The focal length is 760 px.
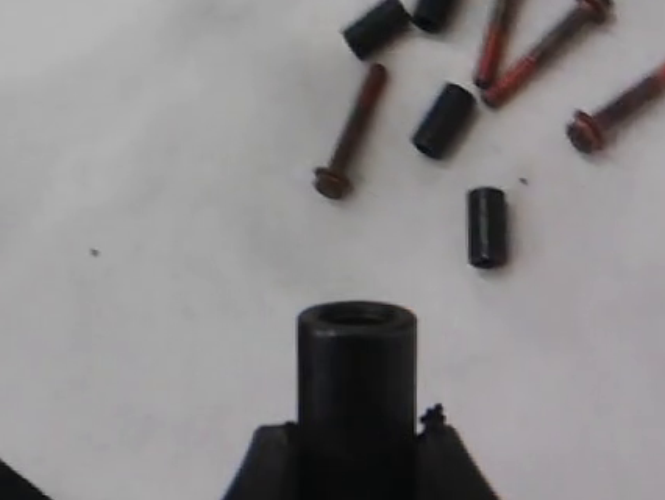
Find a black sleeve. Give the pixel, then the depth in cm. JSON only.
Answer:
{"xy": [358, 402], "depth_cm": 10.7}

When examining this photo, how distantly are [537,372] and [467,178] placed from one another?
0.328 feet

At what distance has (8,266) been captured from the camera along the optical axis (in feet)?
1.51

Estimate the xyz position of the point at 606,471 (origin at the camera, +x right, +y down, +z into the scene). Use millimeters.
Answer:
(114, 92, 320)

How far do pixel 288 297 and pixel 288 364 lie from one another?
3.4cm

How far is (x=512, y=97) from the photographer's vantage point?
382mm

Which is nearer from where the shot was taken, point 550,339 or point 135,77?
point 550,339

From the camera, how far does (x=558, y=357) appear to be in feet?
1.11

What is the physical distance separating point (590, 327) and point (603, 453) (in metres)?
0.05

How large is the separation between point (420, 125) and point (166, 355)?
17.8 centimetres

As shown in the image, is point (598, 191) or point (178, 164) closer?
point (598, 191)

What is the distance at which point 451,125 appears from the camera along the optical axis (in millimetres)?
372

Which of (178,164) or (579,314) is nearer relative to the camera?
(579,314)

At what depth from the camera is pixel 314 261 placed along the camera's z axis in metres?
0.39

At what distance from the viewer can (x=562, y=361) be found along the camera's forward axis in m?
0.34

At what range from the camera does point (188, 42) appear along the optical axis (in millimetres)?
460

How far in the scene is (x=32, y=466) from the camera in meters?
0.42

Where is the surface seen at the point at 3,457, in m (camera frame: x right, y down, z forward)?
(-0.178, 0.112, 0.425)
